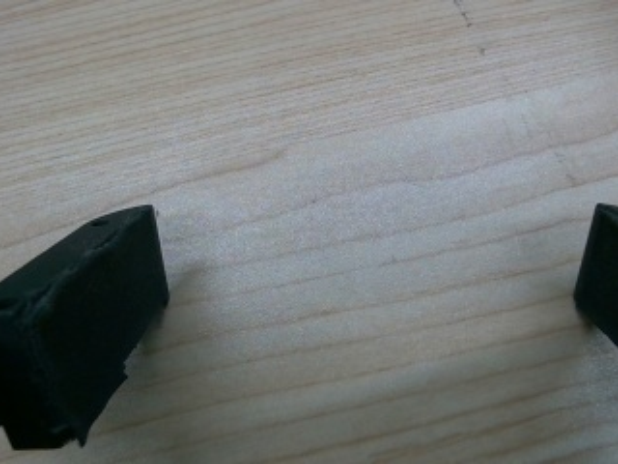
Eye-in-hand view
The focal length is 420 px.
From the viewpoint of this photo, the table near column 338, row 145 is 11.2cm away.
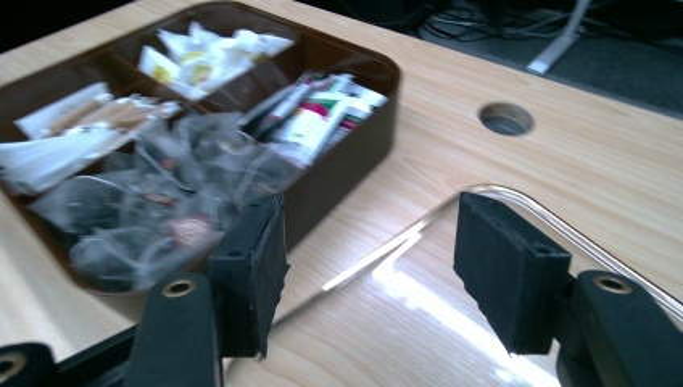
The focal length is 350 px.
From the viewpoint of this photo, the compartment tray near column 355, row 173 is 26.1cm away.
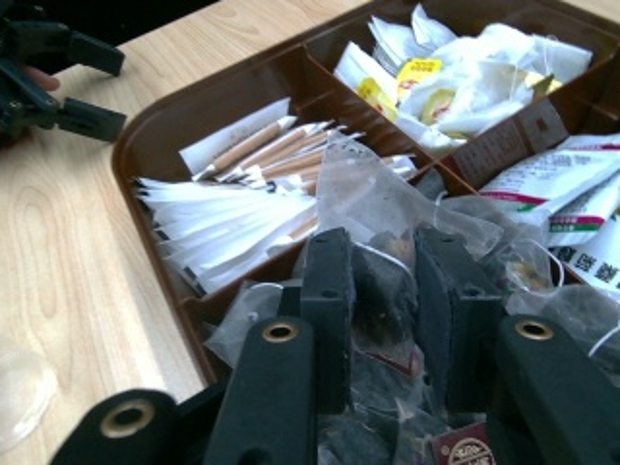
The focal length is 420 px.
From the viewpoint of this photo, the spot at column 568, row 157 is 19.3cm away.
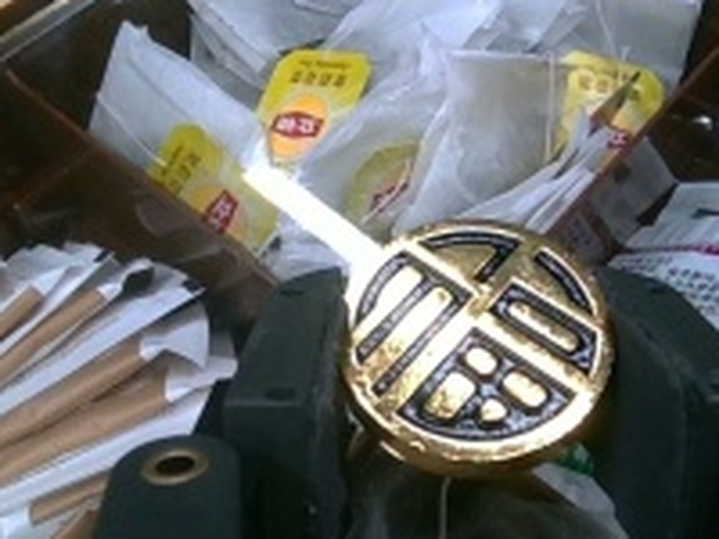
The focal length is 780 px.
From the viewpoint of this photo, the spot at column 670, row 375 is 7.3cm away.
